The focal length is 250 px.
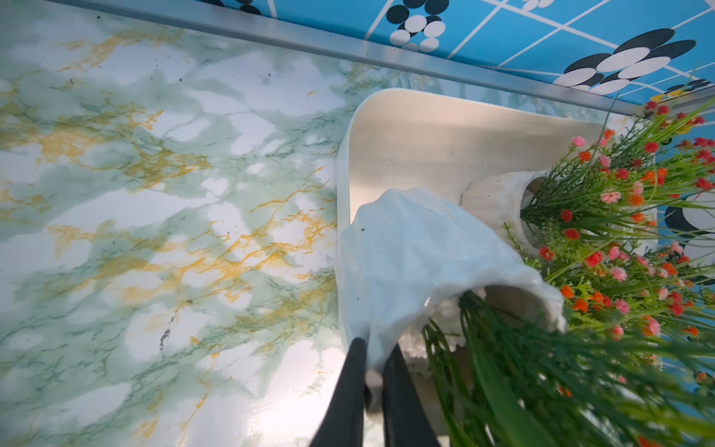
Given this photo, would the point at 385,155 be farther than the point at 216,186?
Yes

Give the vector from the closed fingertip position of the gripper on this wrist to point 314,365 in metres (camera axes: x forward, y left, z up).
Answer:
(0.162, 0.056, -0.100)

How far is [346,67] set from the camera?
27.4 centimetres

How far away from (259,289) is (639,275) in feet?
1.135

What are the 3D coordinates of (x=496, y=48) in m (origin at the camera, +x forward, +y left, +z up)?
(0.313, -0.160, 0.190)

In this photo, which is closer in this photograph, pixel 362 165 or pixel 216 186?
pixel 216 186

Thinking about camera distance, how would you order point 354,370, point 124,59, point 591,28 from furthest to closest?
point 591,28 → point 124,59 → point 354,370

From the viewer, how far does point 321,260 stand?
26.1cm

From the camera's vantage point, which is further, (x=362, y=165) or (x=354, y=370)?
(x=362, y=165)

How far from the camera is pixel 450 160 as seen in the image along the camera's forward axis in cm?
31.6

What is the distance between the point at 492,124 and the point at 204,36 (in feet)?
0.995

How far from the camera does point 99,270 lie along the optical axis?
7.78 inches

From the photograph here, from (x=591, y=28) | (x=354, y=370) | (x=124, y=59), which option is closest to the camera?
(x=354, y=370)

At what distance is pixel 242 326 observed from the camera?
0.234 meters

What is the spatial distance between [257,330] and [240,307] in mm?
27

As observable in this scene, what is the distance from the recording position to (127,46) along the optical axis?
20.6 cm

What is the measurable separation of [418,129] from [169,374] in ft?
1.059

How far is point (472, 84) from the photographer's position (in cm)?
35.2

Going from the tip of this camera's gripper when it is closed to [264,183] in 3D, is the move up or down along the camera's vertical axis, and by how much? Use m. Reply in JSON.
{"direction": "up", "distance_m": 0.075}

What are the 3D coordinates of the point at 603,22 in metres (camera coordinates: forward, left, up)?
(0.281, -0.266, 0.199)

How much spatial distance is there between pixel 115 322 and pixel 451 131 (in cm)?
36.2

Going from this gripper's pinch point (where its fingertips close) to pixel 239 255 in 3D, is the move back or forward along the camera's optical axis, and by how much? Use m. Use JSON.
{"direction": "forward", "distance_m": 0.138}

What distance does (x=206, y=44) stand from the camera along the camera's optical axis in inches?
8.91

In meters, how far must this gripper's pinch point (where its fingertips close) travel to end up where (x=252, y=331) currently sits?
0.188

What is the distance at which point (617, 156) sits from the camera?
0.237m

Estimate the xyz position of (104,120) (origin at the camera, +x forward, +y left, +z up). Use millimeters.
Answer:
(200, 212, 67)

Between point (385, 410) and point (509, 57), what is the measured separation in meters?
0.404
